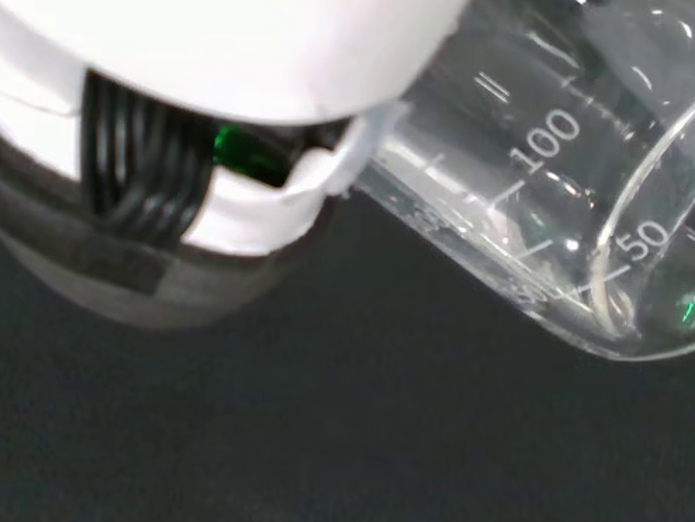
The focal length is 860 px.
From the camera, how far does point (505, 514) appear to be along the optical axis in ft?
0.79

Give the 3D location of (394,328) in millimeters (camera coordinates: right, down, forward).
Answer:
(14, 20, 249)

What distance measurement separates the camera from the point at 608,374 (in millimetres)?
252

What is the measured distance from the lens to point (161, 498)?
9.13 inches

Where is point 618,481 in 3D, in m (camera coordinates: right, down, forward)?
(0.077, 0.063, 0.245)

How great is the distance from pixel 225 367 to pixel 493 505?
0.277ft

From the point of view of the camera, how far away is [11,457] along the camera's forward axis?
231 mm

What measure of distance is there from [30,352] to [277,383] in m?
0.07

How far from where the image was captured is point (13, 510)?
0.747ft

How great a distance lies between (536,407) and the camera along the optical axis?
248 mm

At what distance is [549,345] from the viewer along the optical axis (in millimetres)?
252

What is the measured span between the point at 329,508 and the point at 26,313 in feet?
0.33

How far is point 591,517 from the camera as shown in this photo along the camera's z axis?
0.24 meters

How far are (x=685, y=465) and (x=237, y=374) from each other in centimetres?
13.1
